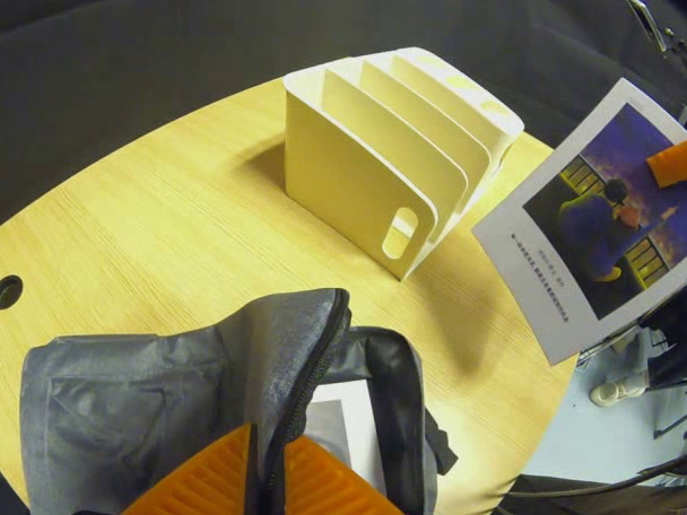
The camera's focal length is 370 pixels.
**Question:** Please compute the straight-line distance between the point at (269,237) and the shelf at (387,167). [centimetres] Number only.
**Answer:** 19.6

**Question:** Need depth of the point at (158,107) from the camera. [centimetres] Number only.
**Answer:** 54.2

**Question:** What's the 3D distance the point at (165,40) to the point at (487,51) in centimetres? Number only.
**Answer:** 93.0

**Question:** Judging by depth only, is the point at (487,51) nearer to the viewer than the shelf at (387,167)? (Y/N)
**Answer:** N

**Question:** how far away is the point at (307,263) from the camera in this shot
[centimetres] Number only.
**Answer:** 45.6

